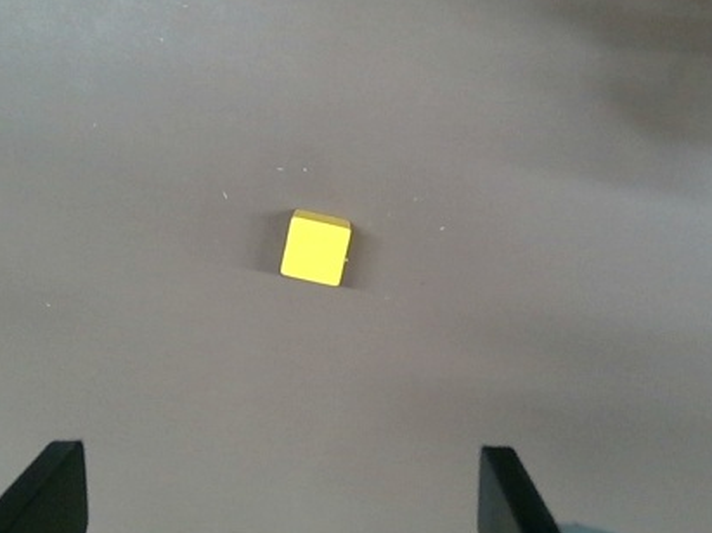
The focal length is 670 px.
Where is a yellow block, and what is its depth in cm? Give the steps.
Pixel: (316, 251)
Edge pixels: (309, 281), (323, 215)
Size in pixels = √((323 − 309)² + (281 − 215)²) = 67 px
Real size ≈ 5.7 cm
Depth = focal length × real size / size in pixels = 670 × 5.7 / 67 = 57.0 cm
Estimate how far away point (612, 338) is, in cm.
60.3
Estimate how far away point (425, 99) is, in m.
0.57
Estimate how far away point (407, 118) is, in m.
0.58
